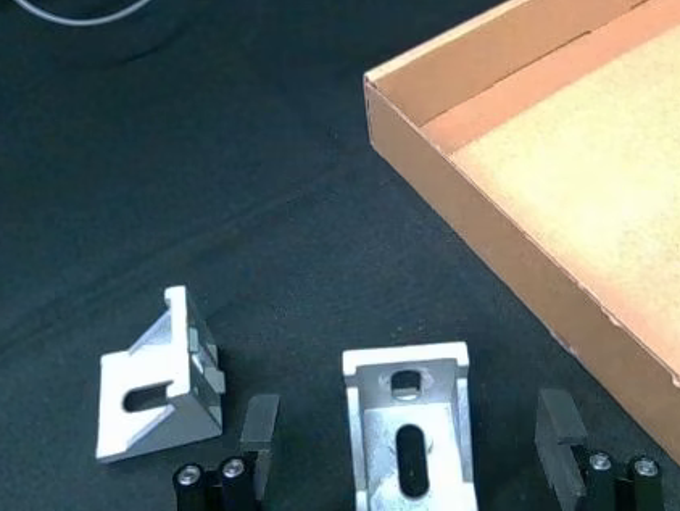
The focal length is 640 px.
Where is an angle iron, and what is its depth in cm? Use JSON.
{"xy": [408, 456], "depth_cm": 19.2}
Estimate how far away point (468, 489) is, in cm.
18.4
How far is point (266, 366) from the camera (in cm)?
22.1
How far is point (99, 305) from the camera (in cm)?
24.0
